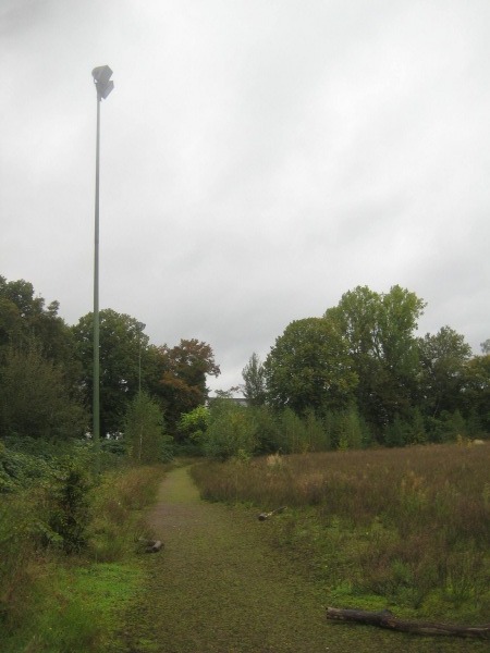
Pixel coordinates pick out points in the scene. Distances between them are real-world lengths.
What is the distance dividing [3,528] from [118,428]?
59.5m

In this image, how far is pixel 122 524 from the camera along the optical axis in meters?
12.4

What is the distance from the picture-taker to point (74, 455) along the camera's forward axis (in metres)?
12.0

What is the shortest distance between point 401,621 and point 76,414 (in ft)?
87.0

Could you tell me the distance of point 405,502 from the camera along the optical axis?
488 inches

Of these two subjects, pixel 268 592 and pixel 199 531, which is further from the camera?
pixel 199 531

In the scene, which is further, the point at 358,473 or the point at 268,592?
the point at 358,473

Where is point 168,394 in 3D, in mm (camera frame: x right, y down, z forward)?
(-8825, 7823, 70438)

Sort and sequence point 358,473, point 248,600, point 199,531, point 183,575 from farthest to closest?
1. point 358,473
2. point 199,531
3. point 183,575
4. point 248,600

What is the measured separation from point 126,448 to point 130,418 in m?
2.22

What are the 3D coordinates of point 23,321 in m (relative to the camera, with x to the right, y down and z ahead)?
(-16.00, -0.35, 44.25)

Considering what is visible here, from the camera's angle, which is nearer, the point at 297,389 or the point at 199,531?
the point at 199,531

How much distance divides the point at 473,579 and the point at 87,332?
61669 millimetres

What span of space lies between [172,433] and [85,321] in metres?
15.9

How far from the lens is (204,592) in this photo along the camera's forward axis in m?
8.15

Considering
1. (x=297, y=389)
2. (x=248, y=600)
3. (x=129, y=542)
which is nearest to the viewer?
(x=248, y=600)

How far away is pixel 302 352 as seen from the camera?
61062 millimetres

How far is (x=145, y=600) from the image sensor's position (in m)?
7.86

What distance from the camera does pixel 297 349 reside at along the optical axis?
6181 centimetres

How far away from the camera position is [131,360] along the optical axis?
211ft

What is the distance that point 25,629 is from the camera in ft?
18.1

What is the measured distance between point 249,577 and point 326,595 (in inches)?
58.3

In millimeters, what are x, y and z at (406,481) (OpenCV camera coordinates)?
(4045, 3882, 15328)
